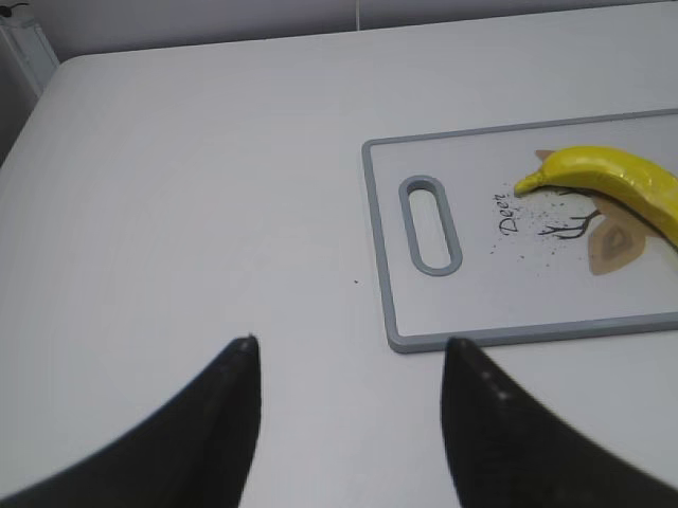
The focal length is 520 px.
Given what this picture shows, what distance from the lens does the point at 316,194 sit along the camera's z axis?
0.475 m

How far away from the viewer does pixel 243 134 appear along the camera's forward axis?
540mm

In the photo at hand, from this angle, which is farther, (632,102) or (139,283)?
(632,102)

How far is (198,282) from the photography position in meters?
0.422

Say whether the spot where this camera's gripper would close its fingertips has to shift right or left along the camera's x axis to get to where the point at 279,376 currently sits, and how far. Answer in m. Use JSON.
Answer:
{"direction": "left", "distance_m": 0.046}

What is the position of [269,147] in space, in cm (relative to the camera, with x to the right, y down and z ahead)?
(-7.3, -9.2, 52.4)

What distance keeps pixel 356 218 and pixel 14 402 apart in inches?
11.36

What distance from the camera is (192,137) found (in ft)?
1.786

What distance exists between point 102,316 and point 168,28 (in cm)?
41.9

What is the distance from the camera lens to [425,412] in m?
0.339

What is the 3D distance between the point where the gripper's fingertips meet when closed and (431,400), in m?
0.243

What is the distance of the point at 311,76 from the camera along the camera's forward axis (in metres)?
0.597

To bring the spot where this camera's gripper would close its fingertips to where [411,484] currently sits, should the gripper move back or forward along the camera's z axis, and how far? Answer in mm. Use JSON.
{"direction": "forward", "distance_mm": 192}

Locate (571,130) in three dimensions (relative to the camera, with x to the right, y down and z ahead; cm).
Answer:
(21.7, -10.2, 49.6)

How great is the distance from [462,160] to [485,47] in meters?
0.201

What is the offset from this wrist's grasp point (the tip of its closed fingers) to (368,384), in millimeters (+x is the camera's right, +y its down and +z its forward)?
(16, 67, 234)

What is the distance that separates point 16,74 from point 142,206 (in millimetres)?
296

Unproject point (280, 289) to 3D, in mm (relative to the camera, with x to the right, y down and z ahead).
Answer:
(-49, 40, 410)

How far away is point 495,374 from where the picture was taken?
9.9 centimetres

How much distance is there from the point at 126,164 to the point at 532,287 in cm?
39.8

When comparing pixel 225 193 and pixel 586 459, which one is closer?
pixel 586 459

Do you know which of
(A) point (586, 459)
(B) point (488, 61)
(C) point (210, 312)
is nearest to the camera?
(A) point (586, 459)

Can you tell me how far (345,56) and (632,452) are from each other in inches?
19.31

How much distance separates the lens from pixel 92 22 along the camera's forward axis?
65.3 centimetres

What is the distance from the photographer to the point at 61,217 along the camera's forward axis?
484 millimetres

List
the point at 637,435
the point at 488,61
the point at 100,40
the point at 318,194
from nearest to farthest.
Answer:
the point at 637,435 < the point at 318,194 < the point at 488,61 < the point at 100,40

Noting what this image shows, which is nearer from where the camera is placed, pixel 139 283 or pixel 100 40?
pixel 139 283
